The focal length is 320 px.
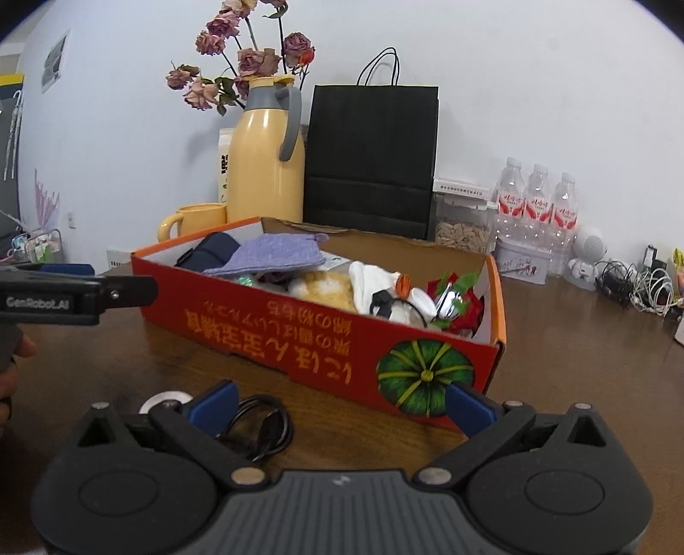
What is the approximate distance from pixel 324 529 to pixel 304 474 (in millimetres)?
15

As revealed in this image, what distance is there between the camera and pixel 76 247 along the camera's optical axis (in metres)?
1.154

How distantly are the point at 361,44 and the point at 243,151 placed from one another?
1.344 ft

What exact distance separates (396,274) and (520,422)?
22.0 cm

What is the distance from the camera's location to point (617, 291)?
1.604 feet

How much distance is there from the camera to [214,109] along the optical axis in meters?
0.707

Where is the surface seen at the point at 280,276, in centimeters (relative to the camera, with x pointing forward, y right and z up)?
(25.9, -5.2, 2.7)

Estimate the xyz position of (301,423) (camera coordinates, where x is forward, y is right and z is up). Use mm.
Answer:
(195, -28, -74)

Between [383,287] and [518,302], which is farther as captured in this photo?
[518,302]

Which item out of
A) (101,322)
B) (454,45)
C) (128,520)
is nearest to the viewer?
(128,520)

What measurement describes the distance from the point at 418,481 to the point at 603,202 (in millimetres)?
774

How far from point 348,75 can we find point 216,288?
639 mm

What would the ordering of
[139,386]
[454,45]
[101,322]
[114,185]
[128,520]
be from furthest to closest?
[114,185]
[454,45]
[101,322]
[139,386]
[128,520]

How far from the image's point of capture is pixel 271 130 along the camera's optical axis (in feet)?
1.478

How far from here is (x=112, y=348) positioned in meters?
0.240

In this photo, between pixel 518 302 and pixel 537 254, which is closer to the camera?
pixel 518 302

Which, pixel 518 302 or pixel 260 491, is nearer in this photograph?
pixel 260 491

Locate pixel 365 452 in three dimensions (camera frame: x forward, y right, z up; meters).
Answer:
(0.176, 0.013, -0.086)

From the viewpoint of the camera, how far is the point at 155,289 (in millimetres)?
176

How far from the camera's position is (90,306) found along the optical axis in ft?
0.352

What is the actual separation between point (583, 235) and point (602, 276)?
0.111 m

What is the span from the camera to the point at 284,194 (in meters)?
0.502

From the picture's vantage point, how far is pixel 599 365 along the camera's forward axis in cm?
26.9
